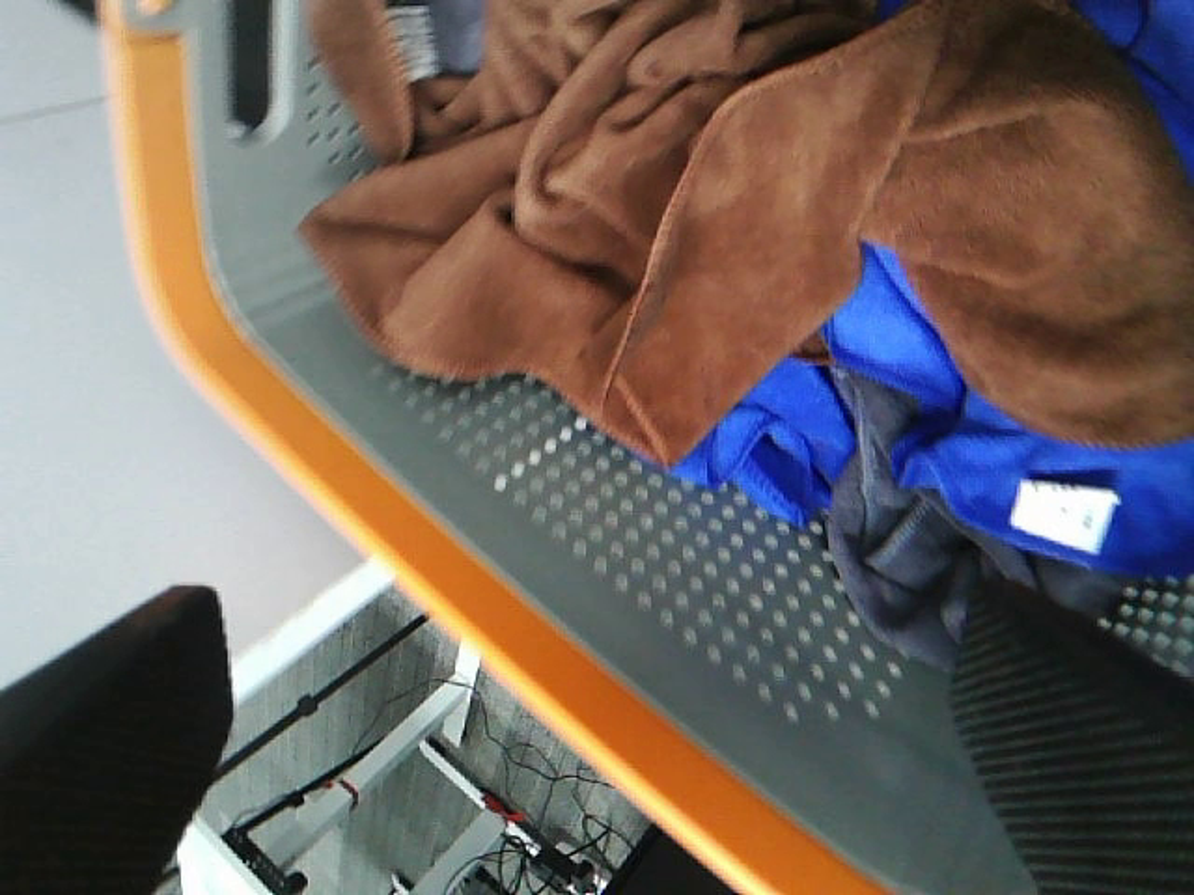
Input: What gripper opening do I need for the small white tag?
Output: 1.9 cm
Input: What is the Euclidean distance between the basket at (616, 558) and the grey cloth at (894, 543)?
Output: 10.5 cm
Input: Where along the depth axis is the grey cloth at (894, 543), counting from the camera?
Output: 34.8 cm
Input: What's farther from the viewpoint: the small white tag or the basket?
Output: The basket
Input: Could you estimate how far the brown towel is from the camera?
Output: 29.5 cm
